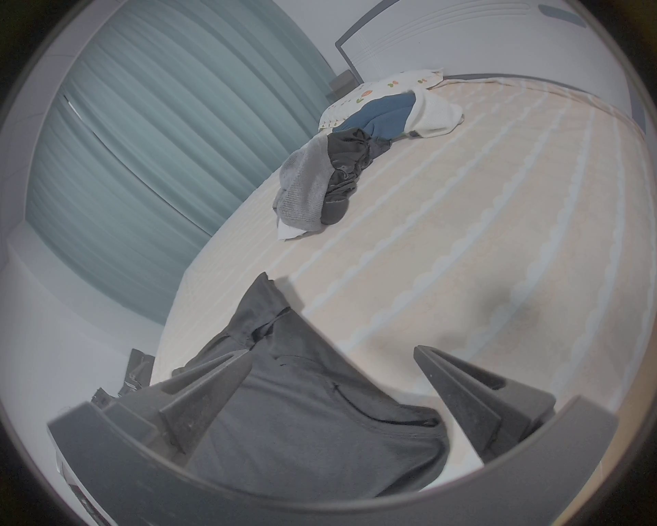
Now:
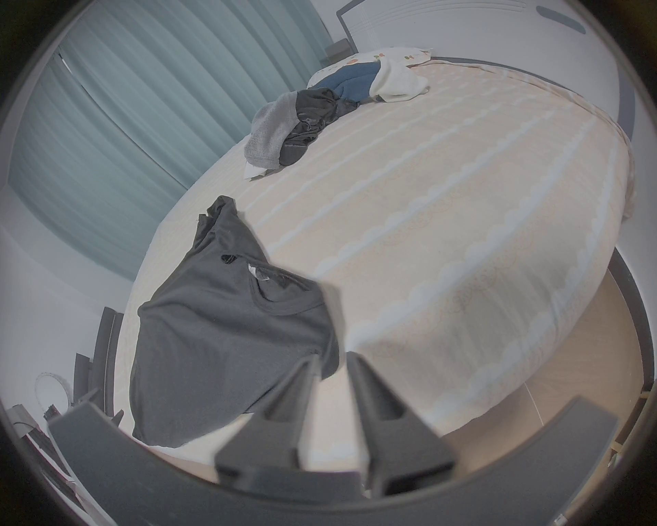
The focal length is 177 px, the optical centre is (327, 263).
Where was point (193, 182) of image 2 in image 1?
[214, 227]
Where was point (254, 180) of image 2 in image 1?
[291, 241]
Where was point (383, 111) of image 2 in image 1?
[426, 151]
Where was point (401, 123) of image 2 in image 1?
[457, 167]
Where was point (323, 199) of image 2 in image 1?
[399, 282]
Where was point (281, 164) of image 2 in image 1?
[323, 224]
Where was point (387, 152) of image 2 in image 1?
[461, 213]
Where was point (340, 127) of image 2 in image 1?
[381, 173]
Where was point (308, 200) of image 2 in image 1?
[377, 281]
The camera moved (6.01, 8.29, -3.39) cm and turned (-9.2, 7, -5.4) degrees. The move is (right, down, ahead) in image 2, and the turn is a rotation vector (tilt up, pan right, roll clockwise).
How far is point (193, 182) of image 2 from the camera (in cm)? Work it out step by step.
In image 1: (214, 227)
Lens distortion: too large to triangulate
Estimated depth ≈ 123.0 cm
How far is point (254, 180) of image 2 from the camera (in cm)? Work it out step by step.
In image 1: (291, 241)
Lens distortion: too large to triangulate
Estimated depth ≈ 38.3 cm
